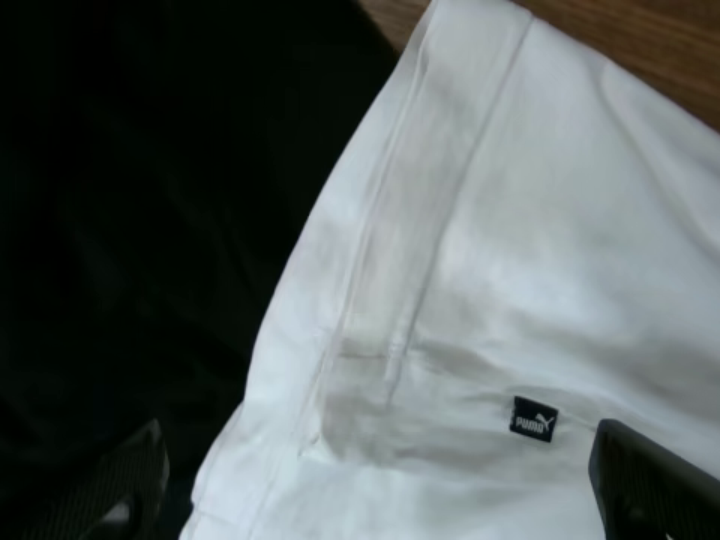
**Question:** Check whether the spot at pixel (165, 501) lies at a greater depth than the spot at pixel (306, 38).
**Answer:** Yes

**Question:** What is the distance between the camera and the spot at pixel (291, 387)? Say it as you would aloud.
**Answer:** Eighteen centimetres

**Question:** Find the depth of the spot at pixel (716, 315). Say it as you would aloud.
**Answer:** Seventeen centimetres

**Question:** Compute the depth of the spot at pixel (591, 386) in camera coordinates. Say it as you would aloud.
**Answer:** Seventeen centimetres

